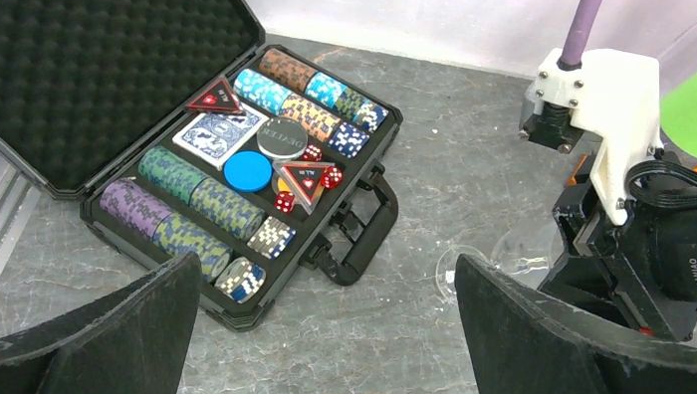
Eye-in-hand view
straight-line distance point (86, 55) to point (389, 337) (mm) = 429
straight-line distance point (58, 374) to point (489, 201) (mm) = 551
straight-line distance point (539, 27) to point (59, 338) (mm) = 753
